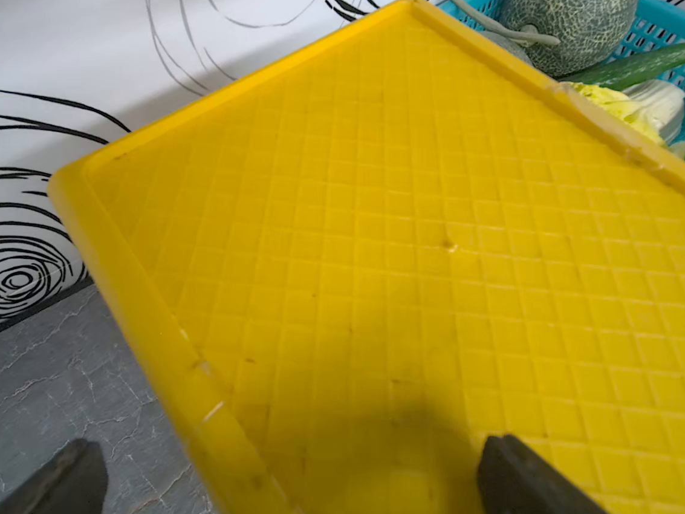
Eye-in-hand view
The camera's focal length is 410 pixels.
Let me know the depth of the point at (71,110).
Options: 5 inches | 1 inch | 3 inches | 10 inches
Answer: 10 inches
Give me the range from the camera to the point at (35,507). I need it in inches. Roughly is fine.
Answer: 3 inches
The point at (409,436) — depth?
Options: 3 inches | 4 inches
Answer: 4 inches
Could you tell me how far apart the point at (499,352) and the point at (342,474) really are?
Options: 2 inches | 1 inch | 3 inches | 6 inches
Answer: 2 inches
